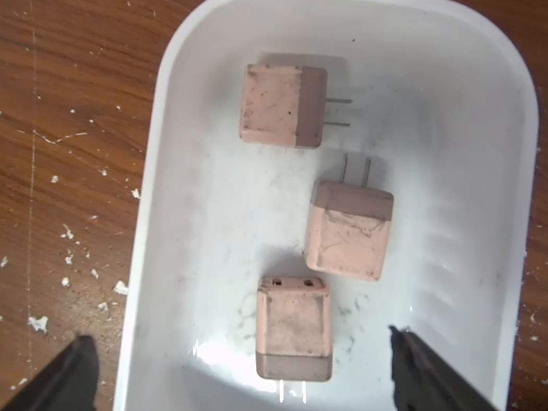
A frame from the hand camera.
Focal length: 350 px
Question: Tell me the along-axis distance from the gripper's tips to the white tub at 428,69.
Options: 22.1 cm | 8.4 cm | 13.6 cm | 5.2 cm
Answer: 13.6 cm

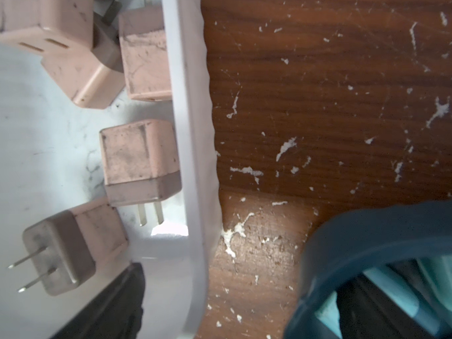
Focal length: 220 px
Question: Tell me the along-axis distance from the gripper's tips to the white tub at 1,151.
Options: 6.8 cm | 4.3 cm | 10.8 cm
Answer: 6.8 cm

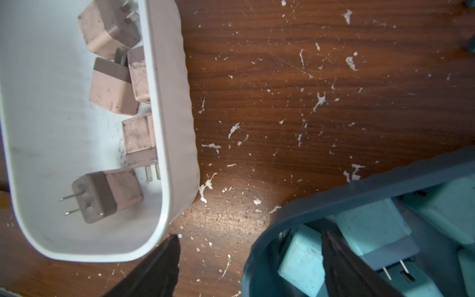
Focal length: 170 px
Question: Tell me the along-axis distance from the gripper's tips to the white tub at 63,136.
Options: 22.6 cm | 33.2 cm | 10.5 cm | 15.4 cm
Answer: 10.5 cm

